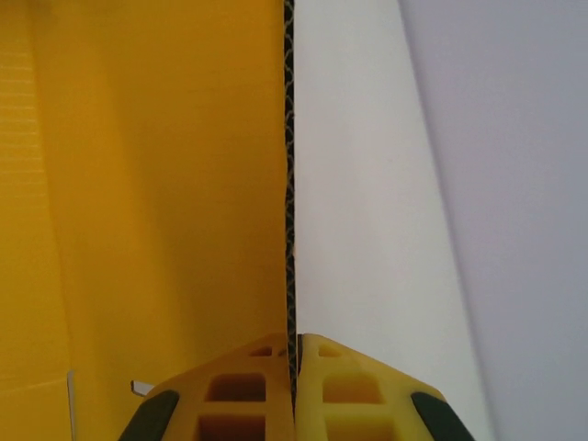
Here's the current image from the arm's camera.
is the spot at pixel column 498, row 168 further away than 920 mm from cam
No.
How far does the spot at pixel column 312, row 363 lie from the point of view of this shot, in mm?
75 mm.
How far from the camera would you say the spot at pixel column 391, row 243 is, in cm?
38.1 cm.
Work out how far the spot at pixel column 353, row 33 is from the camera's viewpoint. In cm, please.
36.8 cm.
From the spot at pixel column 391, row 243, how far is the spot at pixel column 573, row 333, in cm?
25.6 cm.
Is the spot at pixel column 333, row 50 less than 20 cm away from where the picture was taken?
No.
